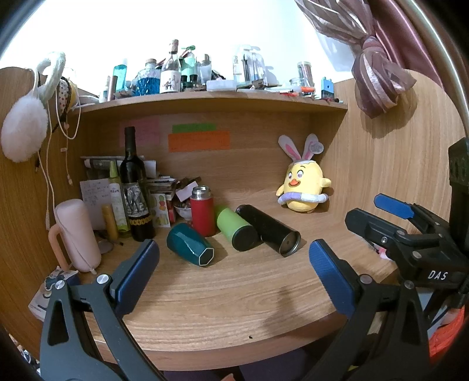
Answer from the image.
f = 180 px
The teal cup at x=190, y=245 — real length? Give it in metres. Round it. 0.11
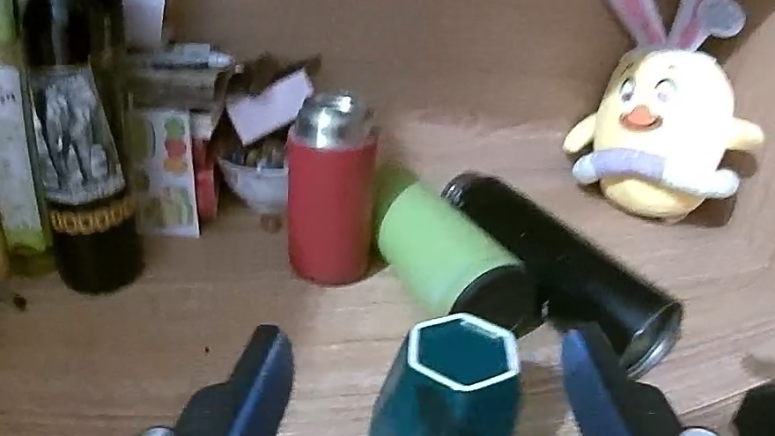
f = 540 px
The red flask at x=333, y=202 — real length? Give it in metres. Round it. 0.14
